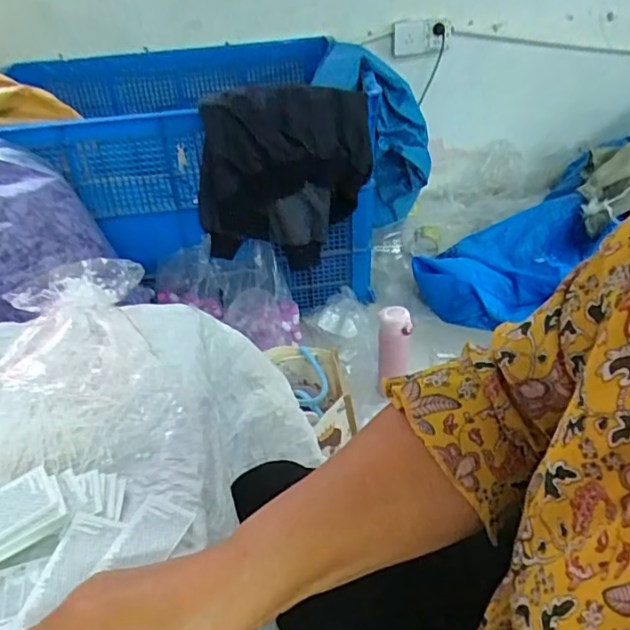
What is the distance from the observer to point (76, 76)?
4.551 ft

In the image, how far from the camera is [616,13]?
1703mm

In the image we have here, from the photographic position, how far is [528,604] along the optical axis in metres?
0.263

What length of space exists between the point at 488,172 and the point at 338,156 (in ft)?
2.858

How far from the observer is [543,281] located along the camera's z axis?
53.01 inches

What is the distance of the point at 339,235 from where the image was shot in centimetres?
131.5

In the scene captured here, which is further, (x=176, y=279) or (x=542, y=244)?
(x=542, y=244)

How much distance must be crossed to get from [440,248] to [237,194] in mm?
731

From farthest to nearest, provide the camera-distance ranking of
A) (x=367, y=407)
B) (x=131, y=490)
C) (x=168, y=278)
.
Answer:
1. (x=168, y=278)
2. (x=367, y=407)
3. (x=131, y=490)

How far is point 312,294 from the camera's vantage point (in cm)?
136.2

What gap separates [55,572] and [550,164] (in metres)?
1.893

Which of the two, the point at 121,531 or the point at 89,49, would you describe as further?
the point at 89,49

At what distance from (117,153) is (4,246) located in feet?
0.978

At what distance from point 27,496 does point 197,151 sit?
0.859 meters

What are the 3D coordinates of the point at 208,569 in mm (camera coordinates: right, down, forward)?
(-50, 120, 264)

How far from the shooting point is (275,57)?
4.992 ft

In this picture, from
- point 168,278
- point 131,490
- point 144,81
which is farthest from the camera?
point 144,81

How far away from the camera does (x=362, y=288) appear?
1447mm

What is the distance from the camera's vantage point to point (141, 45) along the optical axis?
1.549 metres

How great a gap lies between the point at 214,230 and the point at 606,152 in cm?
114.9

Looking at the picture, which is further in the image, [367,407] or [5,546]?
[367,407]

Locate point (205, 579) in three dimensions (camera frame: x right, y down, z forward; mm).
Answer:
(-51, 123, 259)

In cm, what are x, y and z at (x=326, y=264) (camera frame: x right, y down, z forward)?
(2.7, -12.1, 134.1)
